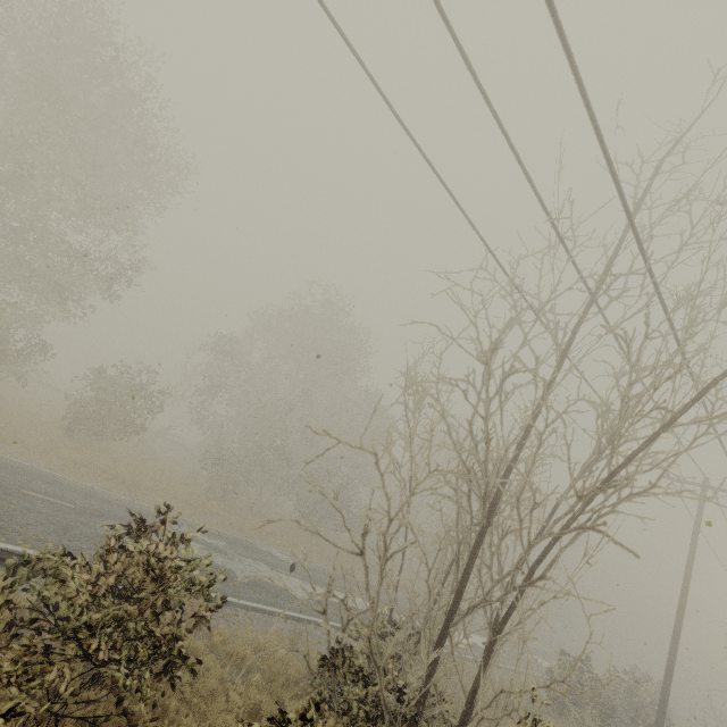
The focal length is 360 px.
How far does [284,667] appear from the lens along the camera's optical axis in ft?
32.2

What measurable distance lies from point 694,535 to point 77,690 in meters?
21.2

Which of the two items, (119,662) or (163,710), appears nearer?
(119,662)

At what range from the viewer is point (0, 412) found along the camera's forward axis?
18.8m

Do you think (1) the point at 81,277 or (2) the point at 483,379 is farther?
(1) the point at 81,277

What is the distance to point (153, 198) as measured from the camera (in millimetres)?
21828

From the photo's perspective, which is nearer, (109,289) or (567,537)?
(109,289)

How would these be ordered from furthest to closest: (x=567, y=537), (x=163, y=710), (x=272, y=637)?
1. (x=567, y=537)
2. (x=272, y=637)
3. (x=163, y=710)

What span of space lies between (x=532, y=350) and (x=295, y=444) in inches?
843

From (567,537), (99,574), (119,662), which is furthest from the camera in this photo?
(567,537)

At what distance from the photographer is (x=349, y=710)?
594cm

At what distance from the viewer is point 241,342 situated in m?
30.1

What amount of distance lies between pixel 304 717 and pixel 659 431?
19.7 ft

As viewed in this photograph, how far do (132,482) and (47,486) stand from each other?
20.1 feet

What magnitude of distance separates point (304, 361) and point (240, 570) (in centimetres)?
1697

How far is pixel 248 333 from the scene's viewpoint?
111 ft

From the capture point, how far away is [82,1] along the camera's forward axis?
14625mm

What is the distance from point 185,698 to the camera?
7.28 m

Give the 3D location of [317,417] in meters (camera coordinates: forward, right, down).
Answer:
(31.42, -3.98, 4.66)

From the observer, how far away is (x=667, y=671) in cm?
1405

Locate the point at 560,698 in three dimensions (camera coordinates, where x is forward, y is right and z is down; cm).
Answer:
(1563, 848, 1439)

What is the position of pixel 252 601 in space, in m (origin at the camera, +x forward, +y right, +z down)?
(12.32, -3.75, 8.07)
